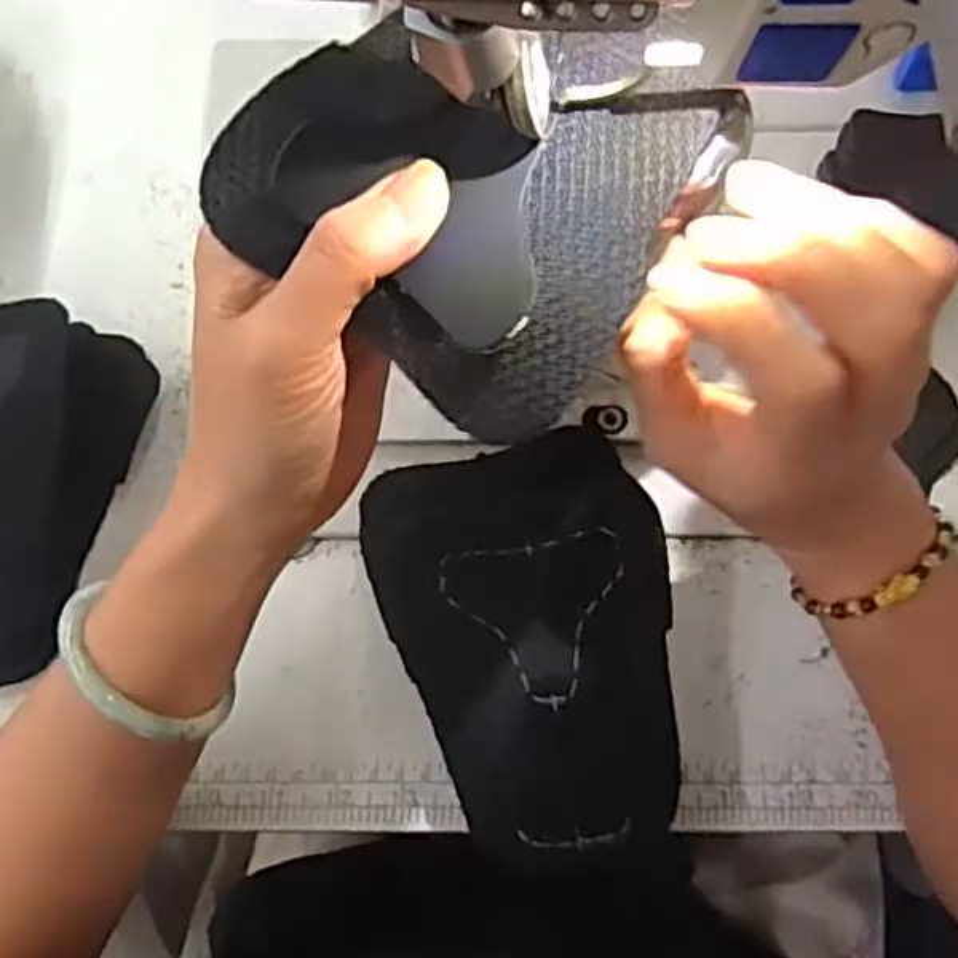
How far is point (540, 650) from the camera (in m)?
0.340
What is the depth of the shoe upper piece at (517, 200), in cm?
23.2
